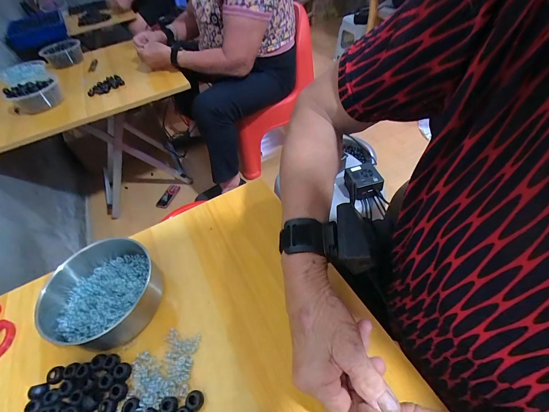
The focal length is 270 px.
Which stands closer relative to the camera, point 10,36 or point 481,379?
point 481,379

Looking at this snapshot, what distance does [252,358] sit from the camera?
301 millimetres

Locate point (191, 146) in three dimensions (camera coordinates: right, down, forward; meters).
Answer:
(-0.446, -0.320, 1.447)

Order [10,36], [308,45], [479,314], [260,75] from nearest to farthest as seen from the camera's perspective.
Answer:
[479,314] → [260,75] → [308,45] → [10,36]

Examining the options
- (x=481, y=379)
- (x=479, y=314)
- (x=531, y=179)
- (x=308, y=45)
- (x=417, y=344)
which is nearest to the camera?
(x=531, y=179)

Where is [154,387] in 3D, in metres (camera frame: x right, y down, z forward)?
(-0.127, 0.192, 0.284)

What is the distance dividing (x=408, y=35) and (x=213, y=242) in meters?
0.342

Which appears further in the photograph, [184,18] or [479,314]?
[184,18]

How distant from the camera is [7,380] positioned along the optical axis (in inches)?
12.62

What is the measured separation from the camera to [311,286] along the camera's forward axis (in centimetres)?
24.9

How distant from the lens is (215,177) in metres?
1.036

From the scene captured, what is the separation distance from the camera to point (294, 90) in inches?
43.81

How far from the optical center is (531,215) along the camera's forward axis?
0.184 m

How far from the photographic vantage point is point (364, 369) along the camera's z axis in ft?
0.727

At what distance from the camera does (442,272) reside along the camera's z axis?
0.260 metres

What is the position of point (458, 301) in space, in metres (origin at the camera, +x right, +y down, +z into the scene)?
(0.172, 0.089, 0.251)

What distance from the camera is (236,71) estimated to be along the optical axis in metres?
0.832

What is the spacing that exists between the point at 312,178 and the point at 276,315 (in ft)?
0.564

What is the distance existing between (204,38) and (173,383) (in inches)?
39.08

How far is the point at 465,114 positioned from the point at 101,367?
0.440 metres

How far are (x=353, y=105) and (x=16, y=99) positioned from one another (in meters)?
0.912

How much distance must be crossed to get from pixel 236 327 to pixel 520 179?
301mm

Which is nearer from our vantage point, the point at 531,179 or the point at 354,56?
the point at 531,179
